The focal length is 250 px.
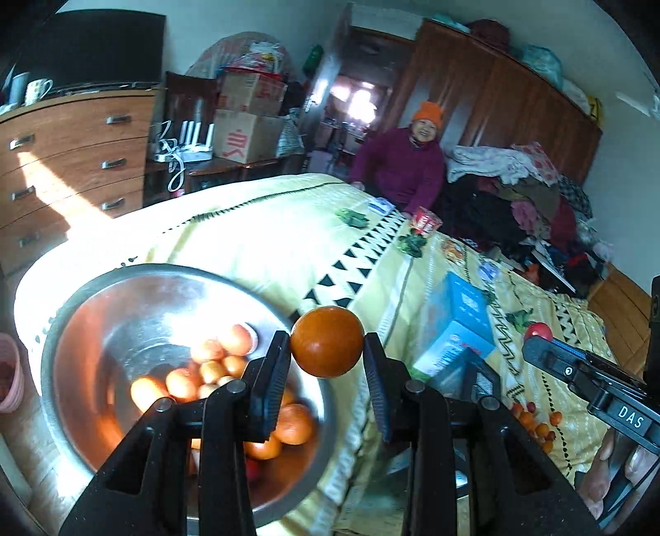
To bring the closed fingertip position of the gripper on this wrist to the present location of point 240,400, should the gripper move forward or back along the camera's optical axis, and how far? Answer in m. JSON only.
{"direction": "back", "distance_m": 0.059}

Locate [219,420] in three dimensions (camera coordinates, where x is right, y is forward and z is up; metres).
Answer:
(-0.032, 0.060, -0.042)

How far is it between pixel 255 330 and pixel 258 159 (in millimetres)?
1528

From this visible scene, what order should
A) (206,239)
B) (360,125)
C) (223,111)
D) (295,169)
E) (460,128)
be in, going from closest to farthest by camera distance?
1. (206,239)
2. (223,111)
3. (460,128)
4. (295,169)
5. (360,125)

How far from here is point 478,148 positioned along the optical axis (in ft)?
4.347

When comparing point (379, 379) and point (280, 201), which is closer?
point (379, 379)

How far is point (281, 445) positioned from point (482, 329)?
290mm

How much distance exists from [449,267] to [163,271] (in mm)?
900

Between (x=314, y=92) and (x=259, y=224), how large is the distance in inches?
74.06

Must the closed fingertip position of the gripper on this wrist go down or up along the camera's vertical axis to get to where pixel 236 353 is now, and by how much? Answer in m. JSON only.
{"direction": "down", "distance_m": 0.056}

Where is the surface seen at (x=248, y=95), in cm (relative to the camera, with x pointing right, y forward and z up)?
(-48.9, 119.0, 108.0)

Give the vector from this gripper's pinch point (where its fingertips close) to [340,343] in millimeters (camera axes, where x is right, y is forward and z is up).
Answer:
(5, -18, 4)

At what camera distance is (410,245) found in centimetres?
81.8

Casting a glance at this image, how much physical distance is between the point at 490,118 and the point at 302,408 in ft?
7.448

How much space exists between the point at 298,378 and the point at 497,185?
5.475ft

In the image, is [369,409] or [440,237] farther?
[440,237]

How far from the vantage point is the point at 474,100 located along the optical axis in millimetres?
1427

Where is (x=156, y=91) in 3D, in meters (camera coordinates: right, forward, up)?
(-0.694, 0.634, 0.736)

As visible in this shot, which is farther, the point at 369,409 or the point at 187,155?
the point at 187,155

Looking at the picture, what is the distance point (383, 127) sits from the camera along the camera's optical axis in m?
1.806

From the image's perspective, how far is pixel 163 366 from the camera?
233 millimetres

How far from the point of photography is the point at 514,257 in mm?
1336

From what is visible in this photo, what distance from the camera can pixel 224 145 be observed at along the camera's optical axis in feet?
4.381

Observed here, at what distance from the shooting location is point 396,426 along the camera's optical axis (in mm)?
64

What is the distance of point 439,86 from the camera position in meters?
1.478

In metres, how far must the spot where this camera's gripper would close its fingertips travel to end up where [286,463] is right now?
0.150

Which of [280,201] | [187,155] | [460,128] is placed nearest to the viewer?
[280,201]
